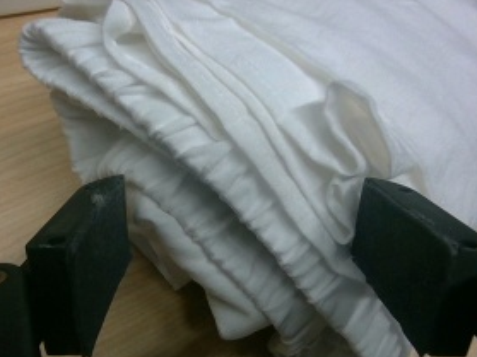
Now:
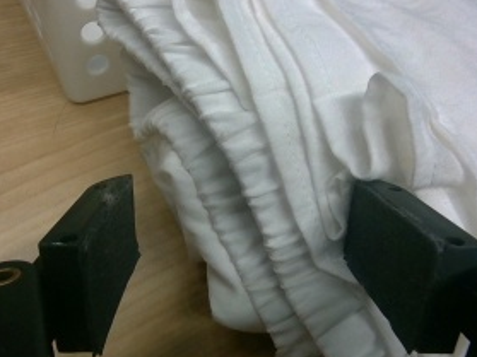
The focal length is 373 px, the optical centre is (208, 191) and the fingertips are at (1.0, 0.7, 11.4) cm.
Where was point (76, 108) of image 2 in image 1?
out of view
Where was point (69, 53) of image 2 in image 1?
out of view
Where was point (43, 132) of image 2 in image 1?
out of view
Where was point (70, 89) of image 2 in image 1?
out of view
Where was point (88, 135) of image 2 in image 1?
[5, 42]
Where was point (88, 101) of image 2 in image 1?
[5, 15]
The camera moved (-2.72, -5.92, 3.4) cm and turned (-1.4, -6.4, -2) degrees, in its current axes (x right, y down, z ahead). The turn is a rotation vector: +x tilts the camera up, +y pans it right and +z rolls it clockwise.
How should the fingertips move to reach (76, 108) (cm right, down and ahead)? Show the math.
In image 1: out of view, so can't triangulate
Depth ~ 16.5 cm
Right of the camera = (x - centre x) * depth / focal length = (76 - 208) * 16.5 / 373 = -5.8 cm
Down from the camera = (y - centre y) * depth / focal length = (108 - 191) * 16.5 / 373 = -3.7 cm
Offset = (right, down, depth) - fingertips = (-5.8, -3.7, 16.5) - (1.0, 0.7, 11.4) = (-6.8, -4.4, 5.1) cm
If I closed now, would that point be between the fingertips? no
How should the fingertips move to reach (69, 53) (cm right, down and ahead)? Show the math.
In image 1: out of view, so can't triangulate
Depth ~ 14.4 cm
Right of the camera = (x - centre x) * depth / focal length = (69 - 208) * 14.4 / 373 = -5.4 cm
Down from the camera = (y - centre y) * depth / focal length = (53 - 191) * 14.4 / 373 = -5.3 cm
Offset = (right, down, depth) - fingertips = (-5.4, -5.3, 14.4) - (1.0, 0.7, 11.4) = (-6.4, -6.0, 3.0) cm
If I closed now, would that point be between the fingertips? no
